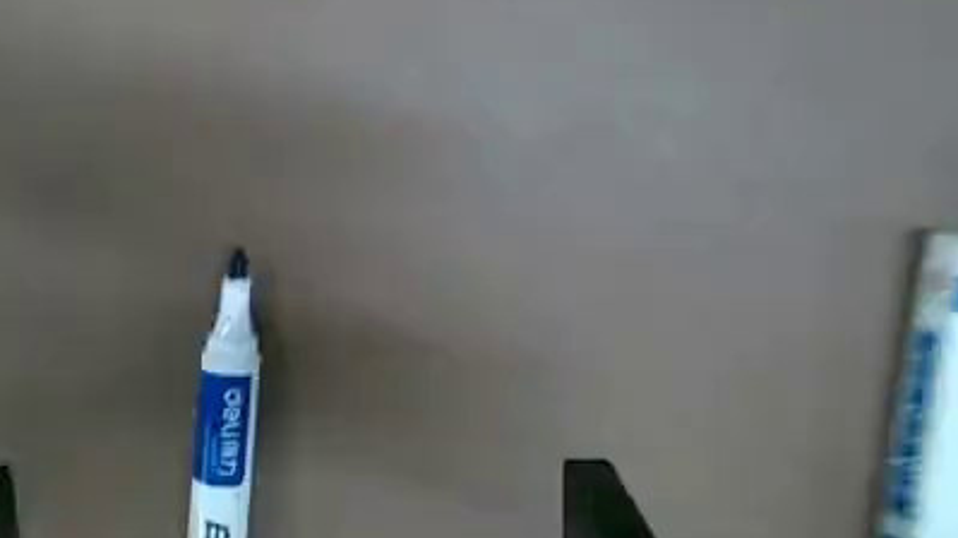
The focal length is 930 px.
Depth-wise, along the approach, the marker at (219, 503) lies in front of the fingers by 0.069 meters.
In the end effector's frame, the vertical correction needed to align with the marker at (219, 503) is 0.043 meters down.
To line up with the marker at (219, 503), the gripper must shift left.
